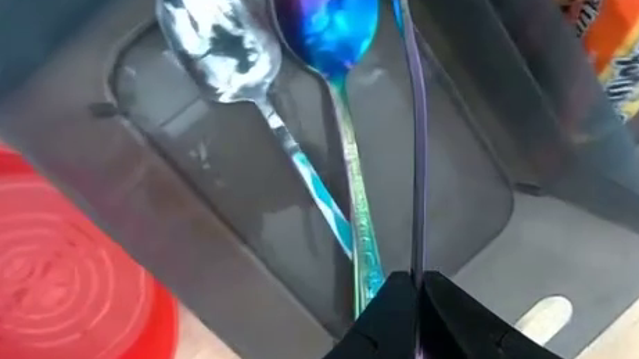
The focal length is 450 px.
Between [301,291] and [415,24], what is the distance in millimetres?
133

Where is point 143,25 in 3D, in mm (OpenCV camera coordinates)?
(-67, -59, 185)

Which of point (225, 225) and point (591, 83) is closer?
point (591, 83)

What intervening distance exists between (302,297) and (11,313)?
120 millimetres

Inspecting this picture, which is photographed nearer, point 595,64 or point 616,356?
point 595,64

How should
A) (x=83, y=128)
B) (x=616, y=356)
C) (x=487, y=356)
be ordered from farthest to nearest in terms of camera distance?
(x=616, y=356) → (x=83, y=128) → (x=487, y=356)

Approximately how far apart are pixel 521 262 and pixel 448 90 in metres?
0.105

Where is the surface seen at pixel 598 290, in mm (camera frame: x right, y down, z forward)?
(167, 66, 248)

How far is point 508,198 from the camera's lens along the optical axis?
0.226 m

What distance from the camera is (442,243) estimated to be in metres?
0.223

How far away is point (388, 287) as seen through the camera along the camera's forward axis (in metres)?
0.093

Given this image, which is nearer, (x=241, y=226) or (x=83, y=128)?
(x=83, y=128)

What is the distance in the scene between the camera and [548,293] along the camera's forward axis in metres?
0.242

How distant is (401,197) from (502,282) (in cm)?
8.1

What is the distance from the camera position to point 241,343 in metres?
0.212

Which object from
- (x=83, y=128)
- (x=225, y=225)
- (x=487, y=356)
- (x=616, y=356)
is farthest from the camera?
(x=616, y=356)

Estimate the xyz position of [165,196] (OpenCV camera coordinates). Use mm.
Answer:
(-64, 7, 196)

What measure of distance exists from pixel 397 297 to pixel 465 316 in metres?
0.015

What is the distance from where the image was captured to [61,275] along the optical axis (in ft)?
0.645

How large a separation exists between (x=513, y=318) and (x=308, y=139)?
0.509 ft

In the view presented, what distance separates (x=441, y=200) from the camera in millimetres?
219

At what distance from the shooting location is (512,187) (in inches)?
8.89

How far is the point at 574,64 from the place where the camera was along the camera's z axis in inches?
5.81
